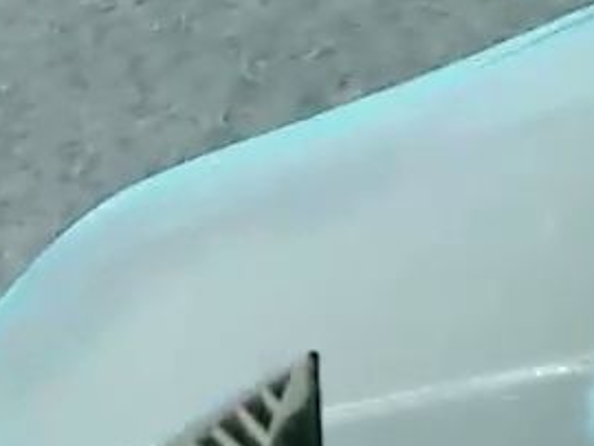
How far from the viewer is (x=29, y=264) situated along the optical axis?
1.085 ft

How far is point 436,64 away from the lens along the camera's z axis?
0.321 metres

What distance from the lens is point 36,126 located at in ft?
1.209

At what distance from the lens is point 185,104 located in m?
0.350

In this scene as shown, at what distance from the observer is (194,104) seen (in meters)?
0.348

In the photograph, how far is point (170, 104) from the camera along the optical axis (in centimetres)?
35.2

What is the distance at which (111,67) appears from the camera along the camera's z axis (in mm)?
373

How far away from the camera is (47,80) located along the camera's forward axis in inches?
15.00
